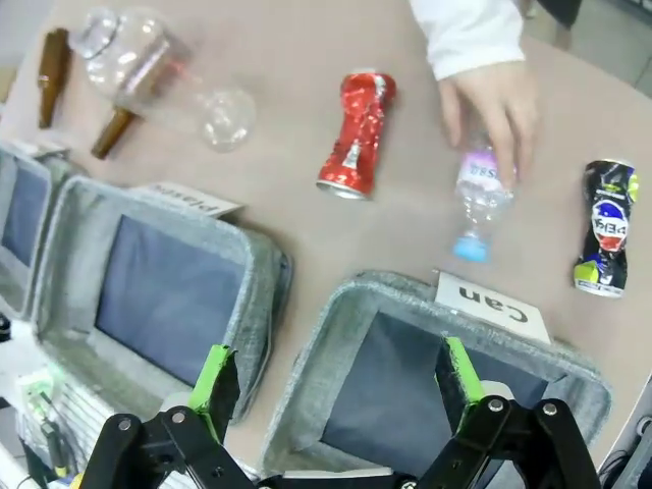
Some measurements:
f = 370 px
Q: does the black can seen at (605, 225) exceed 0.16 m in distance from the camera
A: Yes
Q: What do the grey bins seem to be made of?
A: They seem to be made of fabric.
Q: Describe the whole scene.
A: Crushed cans, clear plastic bottles and brown bottles lie on a beige table, and a hand reaches in from the top to hold one of the bottles. Grey fabric bins with printed labels sit in front of them. Black gripper parts with green tips show at the bottom edge.
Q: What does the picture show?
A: A robot gripper faces a table with bottles, cans and labelled grey bins, while a person's hand holds a plastic bottle.
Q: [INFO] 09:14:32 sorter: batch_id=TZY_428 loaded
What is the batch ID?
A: The batch ID is TZY_428.
